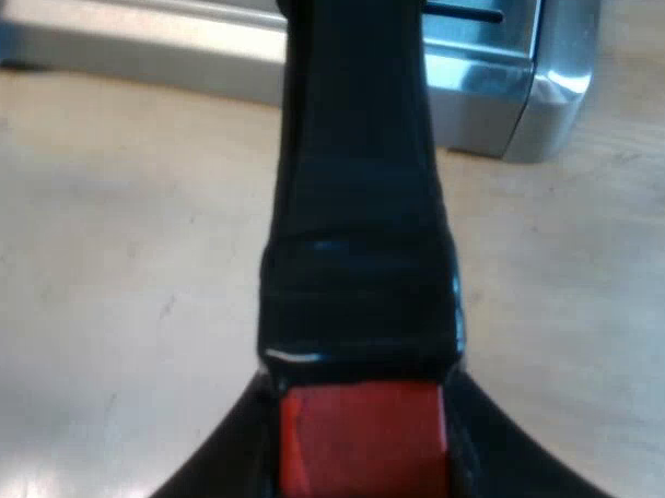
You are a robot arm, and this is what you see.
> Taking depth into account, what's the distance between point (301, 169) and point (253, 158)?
Looks like 8.8 inches.
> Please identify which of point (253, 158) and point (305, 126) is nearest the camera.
Point (305, 126).
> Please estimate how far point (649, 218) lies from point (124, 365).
Roughly 9.5 inches in a straight line.
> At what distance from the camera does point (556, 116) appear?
It's about 10.2 inches away.
